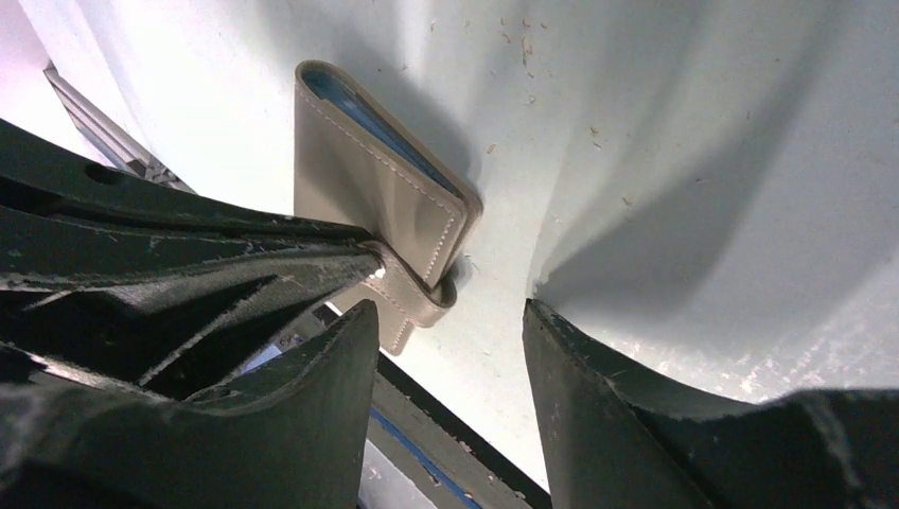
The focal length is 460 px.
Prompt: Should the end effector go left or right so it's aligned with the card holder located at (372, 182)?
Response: Left

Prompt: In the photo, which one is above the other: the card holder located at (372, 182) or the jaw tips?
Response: The card holder located at (372, 182)

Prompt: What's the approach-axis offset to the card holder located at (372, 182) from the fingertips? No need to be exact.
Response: 0.03 meters

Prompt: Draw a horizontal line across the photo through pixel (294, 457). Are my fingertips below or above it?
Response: Above

